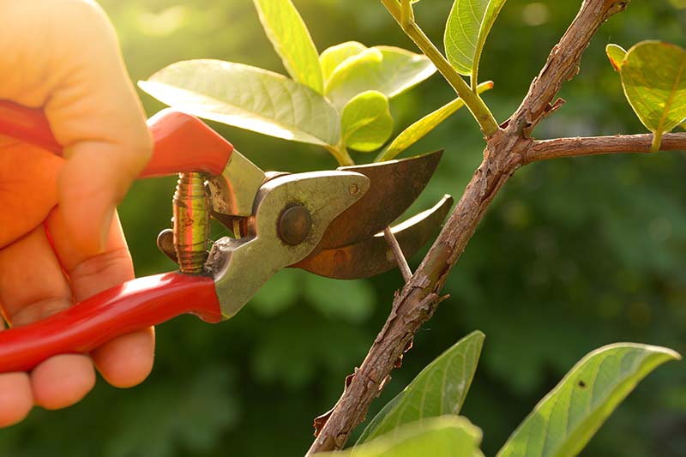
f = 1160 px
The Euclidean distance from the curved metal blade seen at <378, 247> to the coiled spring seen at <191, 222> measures 6 centimetres.
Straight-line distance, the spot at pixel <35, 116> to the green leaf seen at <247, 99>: 6 centimetres.
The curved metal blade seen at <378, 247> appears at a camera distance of 36 centimetres.
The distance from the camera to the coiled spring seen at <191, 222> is 33 centimetres.
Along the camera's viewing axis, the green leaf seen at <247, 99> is 34 centimetres out.
